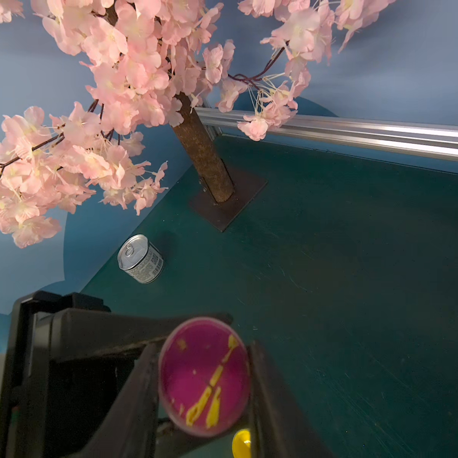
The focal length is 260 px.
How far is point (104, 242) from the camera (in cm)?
67.2
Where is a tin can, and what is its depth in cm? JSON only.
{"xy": [141, 260], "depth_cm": 50.4}
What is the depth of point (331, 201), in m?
0.446
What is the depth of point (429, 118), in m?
0.382
